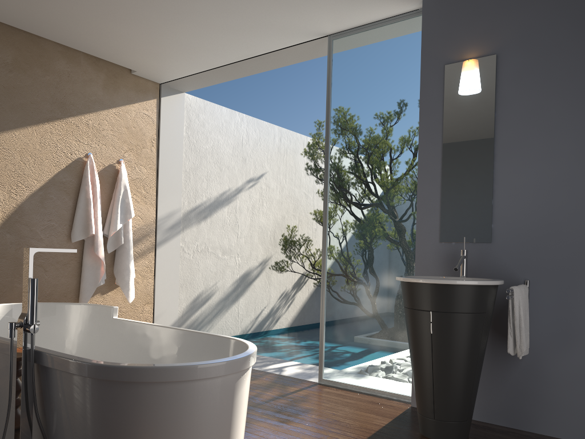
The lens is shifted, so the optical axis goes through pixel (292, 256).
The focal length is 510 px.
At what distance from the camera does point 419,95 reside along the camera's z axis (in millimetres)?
3860

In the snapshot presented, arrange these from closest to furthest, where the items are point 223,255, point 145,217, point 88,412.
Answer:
point 88,412 → point 145,217 → point 223,255

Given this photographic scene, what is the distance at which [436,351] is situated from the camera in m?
2.97

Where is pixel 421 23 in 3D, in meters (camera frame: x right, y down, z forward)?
(0.98, -1.78, 3.86)

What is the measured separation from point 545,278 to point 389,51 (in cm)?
211

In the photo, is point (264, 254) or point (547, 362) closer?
point (547, 362)

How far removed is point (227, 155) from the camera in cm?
662

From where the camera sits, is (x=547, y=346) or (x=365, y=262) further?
(x=365, y=262)

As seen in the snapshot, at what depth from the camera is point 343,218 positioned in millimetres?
4252

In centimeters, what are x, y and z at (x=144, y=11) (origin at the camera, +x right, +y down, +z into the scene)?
(-118, -194, 402)

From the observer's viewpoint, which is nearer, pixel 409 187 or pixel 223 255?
pixel 409 187

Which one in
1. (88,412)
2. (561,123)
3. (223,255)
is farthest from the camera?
(223,255)

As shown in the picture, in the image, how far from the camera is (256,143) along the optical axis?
278 inches

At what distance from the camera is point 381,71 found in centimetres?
406

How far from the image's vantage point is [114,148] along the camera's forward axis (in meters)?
5.29

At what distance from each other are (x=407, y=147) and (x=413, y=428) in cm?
206

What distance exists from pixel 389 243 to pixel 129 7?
2756 mm

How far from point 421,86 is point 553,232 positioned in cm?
141

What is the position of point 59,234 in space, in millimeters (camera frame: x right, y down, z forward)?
(-2231, -206, 4843)

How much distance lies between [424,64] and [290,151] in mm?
4096

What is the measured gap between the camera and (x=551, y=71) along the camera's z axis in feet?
10.5

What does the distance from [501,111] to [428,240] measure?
3.25 feet

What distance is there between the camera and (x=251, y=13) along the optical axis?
4000 mm
